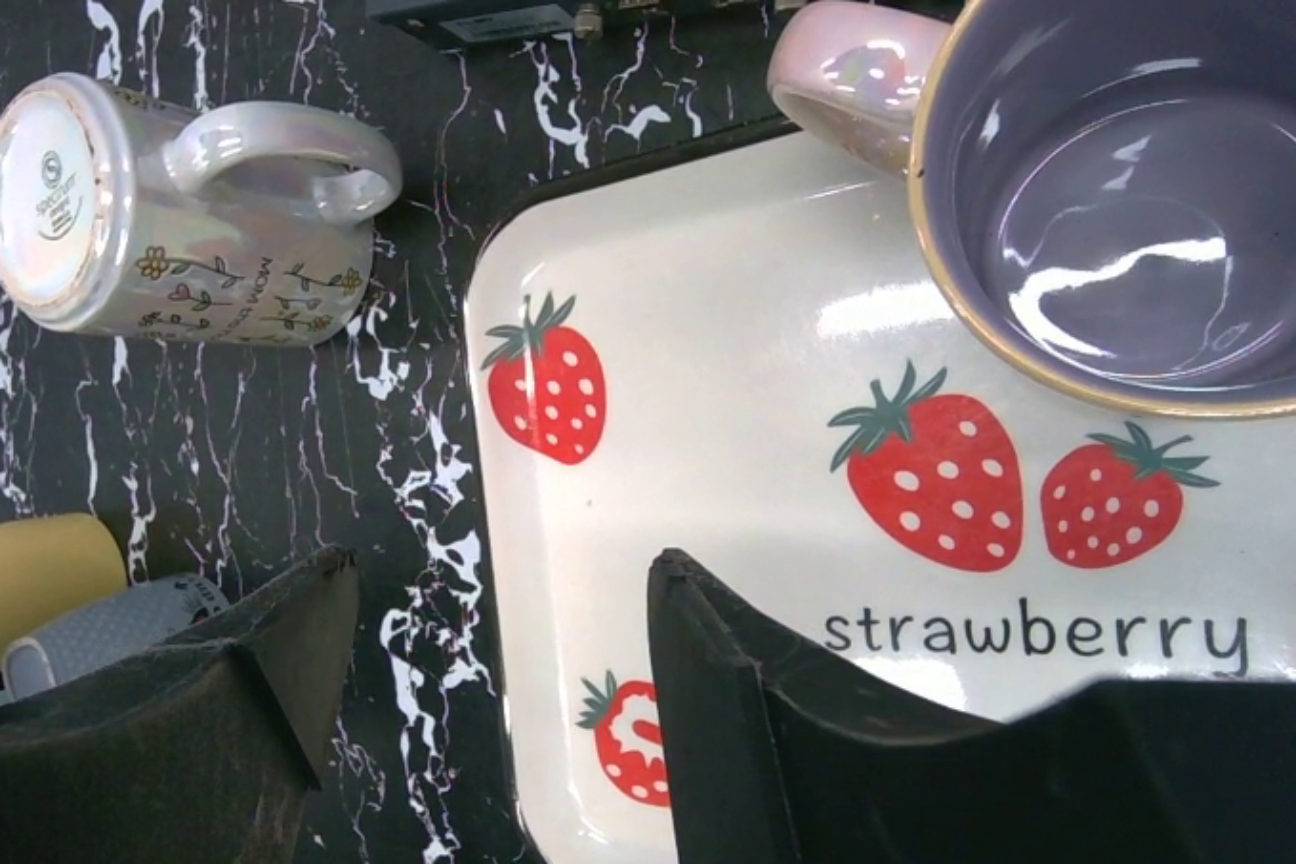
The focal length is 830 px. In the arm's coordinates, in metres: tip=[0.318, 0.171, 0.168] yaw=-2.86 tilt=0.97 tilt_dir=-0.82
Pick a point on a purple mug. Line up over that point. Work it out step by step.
Purple mug: pixel (1161, 210)
Spot straight below the gripper: (755, 500)
Gap right in the image ≈ 0.107 m
Gap up in the image ≈ 0.079 m
Image right, in the arm's axes = (cos(yaw), sin(yaw)) = (cos(-2.86), sin(-2.86)) = (-0.961, -0.278)
Image up, in the arm's axes = (-sin(yaw), cos(yaw)) = (0.278, -0.961)
Move = gap right · image right + gap up · image up = 0.107 · (-0.961, -0.278) + 0.079 · (0.278, -0.961) = (-0.081, -0.106) m
Goal = tip + move = (0.318, 0.171) + (-0.081, -0.106) = (0.237, 0.065) m
Length of the move = √((-0.081)² + (-0.106)²) = 0.133 m
Lined up before the move (within 0.02 m)? 0.133 ≥ 0.02, so no
